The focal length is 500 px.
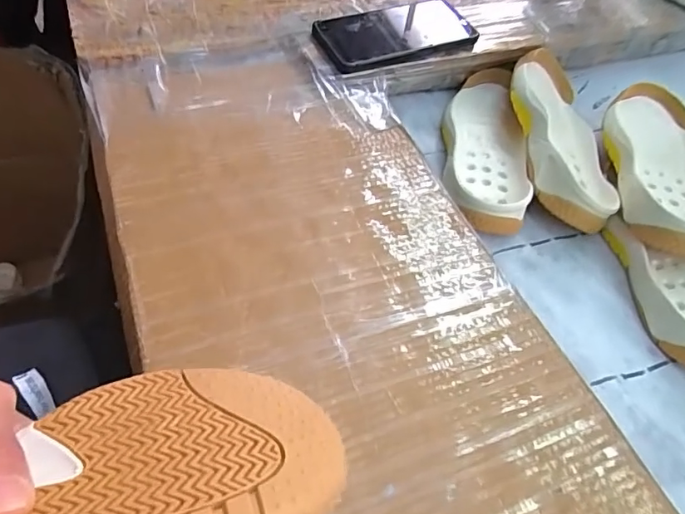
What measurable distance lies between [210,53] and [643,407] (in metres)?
0.483

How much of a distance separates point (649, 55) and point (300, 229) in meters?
0.575

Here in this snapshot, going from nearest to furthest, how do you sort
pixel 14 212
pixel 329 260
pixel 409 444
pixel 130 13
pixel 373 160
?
1. pixel 409 444
2. pixel 329 260
3. pixel 373 160
4. pixel 130 13
5. pixel 14 212

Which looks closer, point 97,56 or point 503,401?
point 503,401

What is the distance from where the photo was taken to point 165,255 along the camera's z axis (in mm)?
354

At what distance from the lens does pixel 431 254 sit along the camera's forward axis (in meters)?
0.386

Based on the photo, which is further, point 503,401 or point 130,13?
point 130,13

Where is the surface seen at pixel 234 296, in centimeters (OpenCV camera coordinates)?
(-7.4, 2.7, 34.3)

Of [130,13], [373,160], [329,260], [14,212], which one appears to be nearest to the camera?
[329,260]

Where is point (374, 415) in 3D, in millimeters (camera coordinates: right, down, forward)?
(19, 95, 309)

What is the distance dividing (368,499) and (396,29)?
45.1 cm

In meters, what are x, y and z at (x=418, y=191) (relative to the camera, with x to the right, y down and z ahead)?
(0.062, -0.055, 0.419)

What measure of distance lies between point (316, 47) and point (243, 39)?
0.256ft

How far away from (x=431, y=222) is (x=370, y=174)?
0.221 feet

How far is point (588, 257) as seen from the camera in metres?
0.461

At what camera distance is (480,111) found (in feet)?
1.864

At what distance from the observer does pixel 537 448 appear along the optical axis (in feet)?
1.025

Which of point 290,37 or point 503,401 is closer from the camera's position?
point 503,401

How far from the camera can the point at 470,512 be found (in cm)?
28.6

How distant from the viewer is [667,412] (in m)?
0.380

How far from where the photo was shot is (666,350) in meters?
0.405

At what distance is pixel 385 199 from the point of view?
0.414 meters

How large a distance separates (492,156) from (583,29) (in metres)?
0.235
